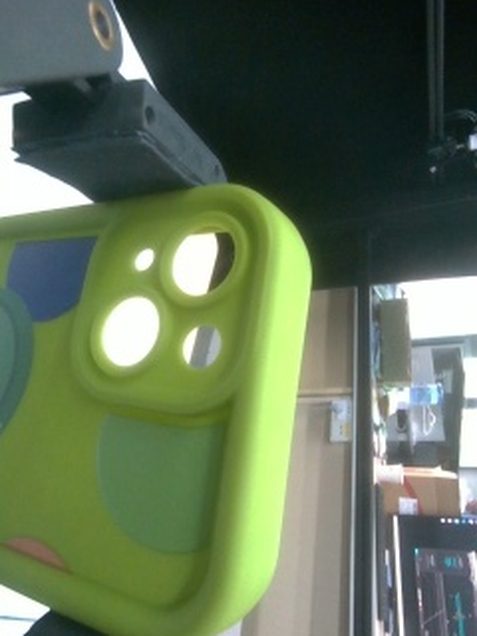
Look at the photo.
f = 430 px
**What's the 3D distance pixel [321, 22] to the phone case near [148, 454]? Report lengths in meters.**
1.26 metres

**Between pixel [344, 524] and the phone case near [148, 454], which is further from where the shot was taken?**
pixel [344, 524]

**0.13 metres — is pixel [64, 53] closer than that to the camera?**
yes

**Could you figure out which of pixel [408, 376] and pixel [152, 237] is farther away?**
pixel [408, 376]

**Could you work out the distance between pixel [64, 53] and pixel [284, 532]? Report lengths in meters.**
1.65 metres

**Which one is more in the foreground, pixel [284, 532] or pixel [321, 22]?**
pixel [321, 22]

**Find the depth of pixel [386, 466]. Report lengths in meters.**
1.64 metres

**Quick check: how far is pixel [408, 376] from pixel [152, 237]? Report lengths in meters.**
1.86 metres

